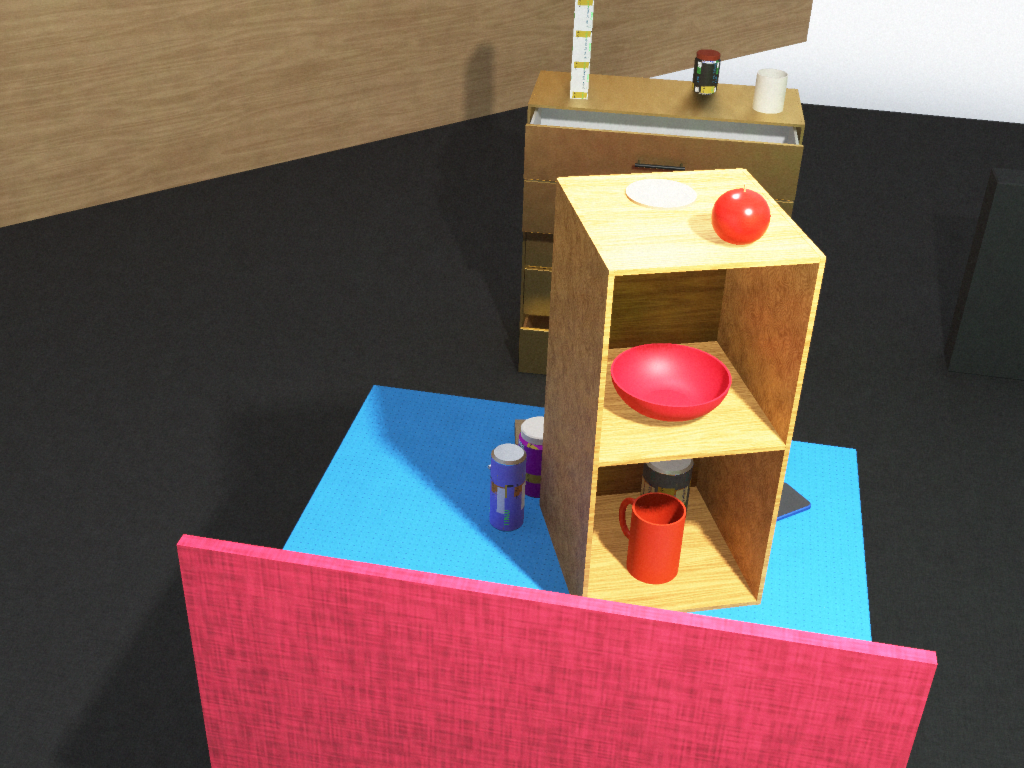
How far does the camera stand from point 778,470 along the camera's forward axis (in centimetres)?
159.6

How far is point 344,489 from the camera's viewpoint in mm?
1915

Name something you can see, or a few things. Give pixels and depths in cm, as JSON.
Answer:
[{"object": "can", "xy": [507, 487], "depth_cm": 178.7}, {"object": "mug", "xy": [652, 540], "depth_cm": 169.4}]

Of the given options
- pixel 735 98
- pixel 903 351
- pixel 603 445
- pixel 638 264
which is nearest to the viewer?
pixel 638 264

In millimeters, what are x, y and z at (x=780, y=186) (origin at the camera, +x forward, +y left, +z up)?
(3266, -734, 540)

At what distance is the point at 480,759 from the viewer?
1527 millimetres

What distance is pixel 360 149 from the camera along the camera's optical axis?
533.3 centimetres

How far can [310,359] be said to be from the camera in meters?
3.809

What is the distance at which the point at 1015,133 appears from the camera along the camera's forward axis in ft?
18.883

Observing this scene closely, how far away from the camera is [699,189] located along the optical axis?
158.2 centimetres

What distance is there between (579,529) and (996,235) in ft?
8.131

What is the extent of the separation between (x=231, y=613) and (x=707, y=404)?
658mm

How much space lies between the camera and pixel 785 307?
1532mm

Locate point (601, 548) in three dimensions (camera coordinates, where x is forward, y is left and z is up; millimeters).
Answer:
(1801, -135, -248)

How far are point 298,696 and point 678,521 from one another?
1.872ft

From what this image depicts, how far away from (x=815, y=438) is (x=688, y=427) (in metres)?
2.035

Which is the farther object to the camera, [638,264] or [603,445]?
[603,445]

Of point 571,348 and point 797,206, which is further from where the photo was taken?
point 797,206
